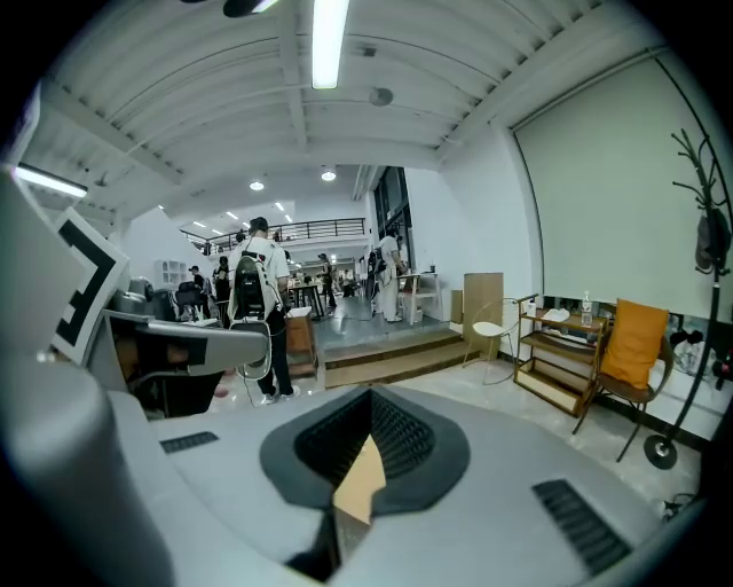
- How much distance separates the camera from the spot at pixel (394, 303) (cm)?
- It's about 279.2 cm away.
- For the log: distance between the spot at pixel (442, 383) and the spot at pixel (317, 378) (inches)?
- Estimated: 52.1 in.
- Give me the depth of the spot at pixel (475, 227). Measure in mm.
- 1856 mm, roughly.
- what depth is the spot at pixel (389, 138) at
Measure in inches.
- About 71.6 in from the camera.
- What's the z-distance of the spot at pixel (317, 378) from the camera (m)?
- 1.807 m, roughly.
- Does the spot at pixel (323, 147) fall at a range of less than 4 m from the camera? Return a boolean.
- True
